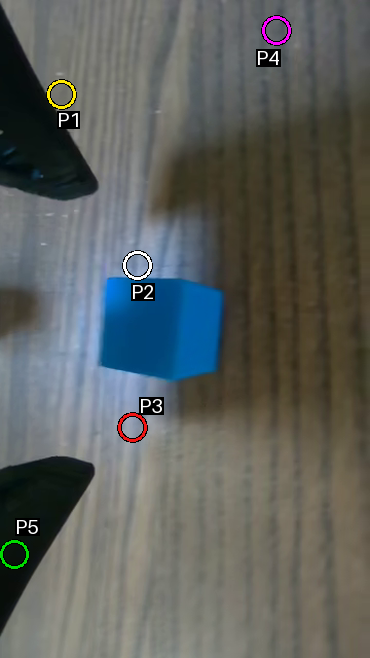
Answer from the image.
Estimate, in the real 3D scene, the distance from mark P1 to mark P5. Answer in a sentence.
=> The segment joining mark P1 and mark P5 has a length of 0.165 m.
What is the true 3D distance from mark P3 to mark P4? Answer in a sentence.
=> Mark P3 and mark P4 sit about 0.139 m from each other.
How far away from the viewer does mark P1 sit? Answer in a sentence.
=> The distance between the lens and mark P1 is 0.143 m.
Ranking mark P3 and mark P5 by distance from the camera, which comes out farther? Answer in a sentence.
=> Ranking mark P3 and mark P5 by depth, the farther comes out as mark P3.
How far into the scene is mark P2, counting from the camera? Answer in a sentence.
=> In camera coordinates, mark P2 has a depth of 0.124 m.
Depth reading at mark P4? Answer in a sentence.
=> The range from the camera to mark P4 is 0.104 m.
